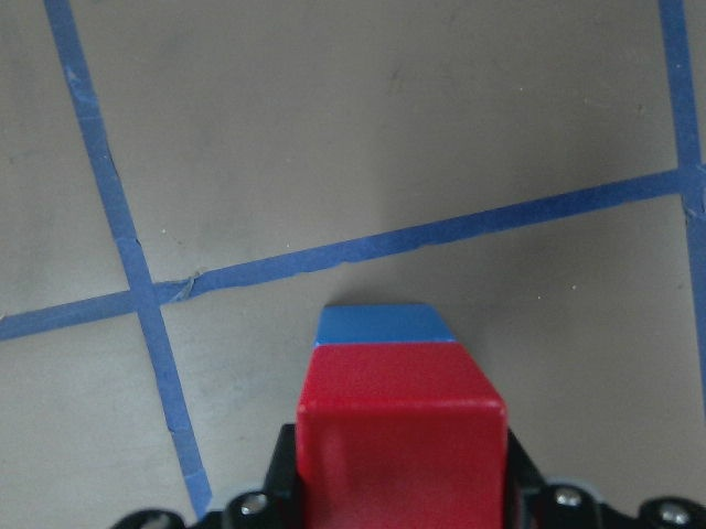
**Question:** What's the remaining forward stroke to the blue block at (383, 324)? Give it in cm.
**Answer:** 3.4

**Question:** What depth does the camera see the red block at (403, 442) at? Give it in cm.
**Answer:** 12.4

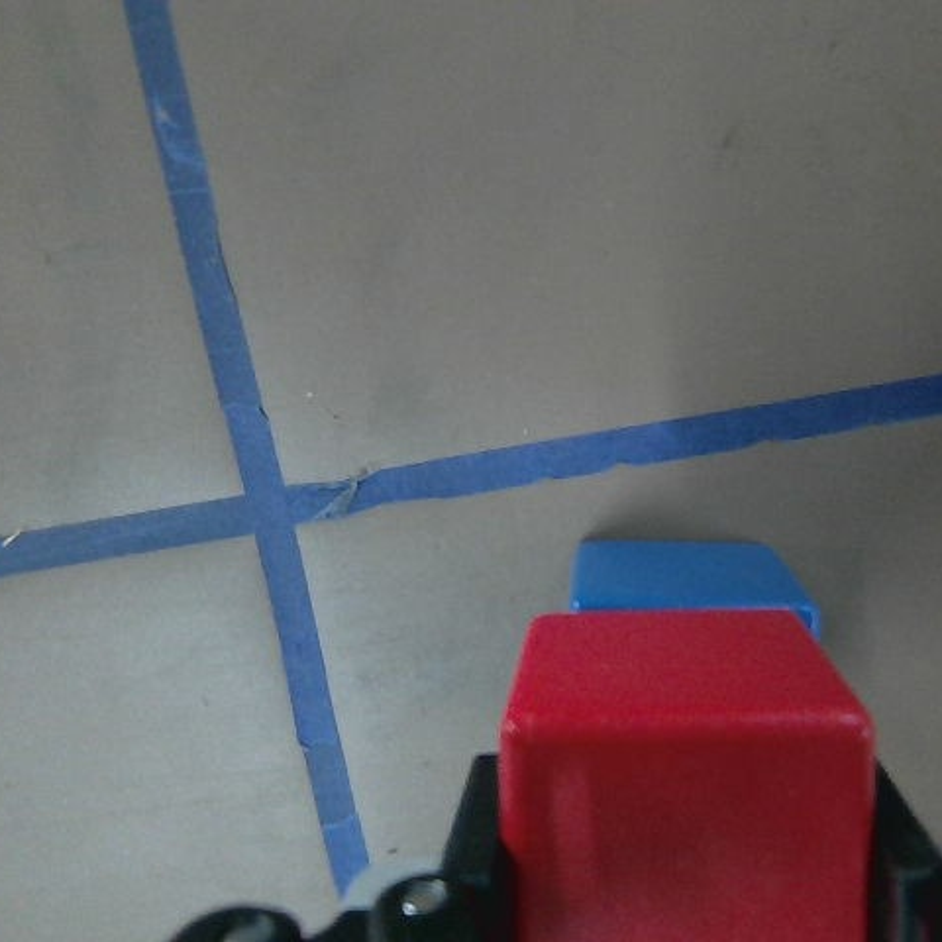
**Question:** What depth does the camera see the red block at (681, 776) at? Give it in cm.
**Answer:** 11.8

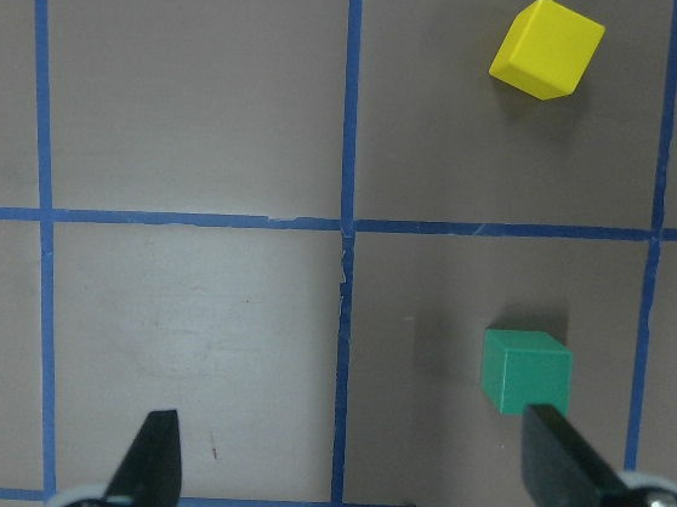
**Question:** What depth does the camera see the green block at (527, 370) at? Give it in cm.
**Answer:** 40.3

